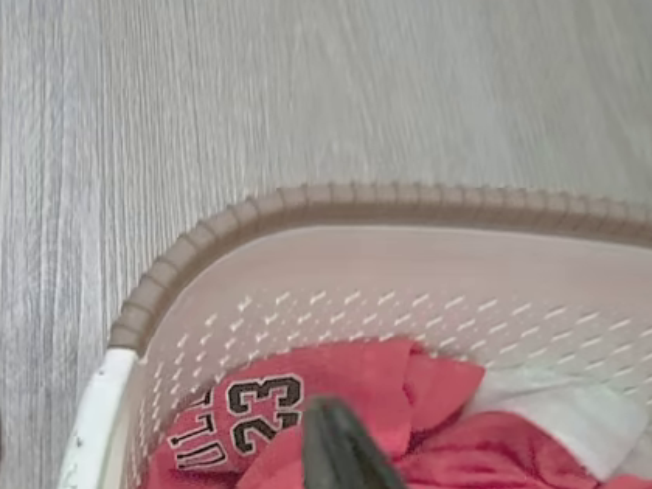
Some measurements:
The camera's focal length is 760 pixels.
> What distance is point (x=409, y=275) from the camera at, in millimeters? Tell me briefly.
Depth: 275 mm.
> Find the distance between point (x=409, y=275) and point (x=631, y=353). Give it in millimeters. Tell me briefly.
About 108 mm.
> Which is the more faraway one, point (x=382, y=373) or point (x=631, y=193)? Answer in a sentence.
Point (x=631, y=193) lies farther out.
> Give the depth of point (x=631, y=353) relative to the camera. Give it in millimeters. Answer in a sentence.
That's 323 mm.
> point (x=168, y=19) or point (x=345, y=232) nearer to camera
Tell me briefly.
Point (x=345, y=232).
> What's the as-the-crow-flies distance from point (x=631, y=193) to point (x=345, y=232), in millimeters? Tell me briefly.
~279 mm
